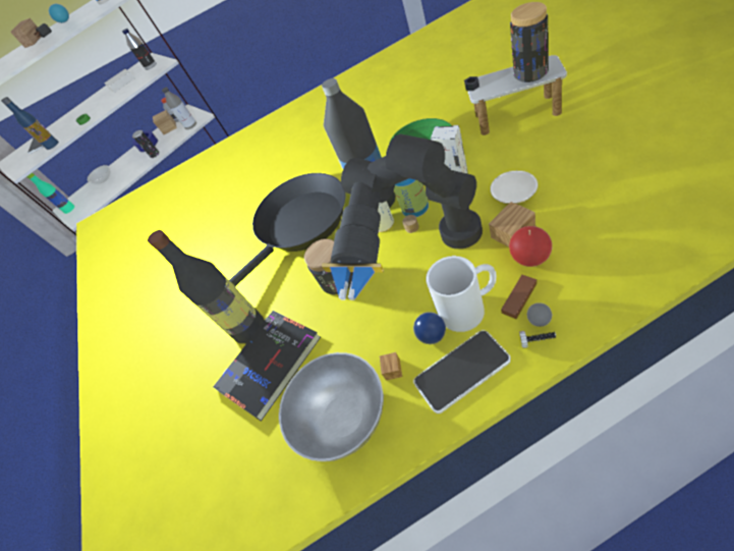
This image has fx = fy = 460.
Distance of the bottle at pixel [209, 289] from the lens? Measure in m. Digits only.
0.824

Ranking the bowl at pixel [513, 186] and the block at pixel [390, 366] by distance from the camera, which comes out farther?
bowl

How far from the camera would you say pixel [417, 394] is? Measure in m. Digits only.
0.776

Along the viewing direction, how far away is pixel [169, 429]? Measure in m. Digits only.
0.893

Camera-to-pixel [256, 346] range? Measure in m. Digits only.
0.920

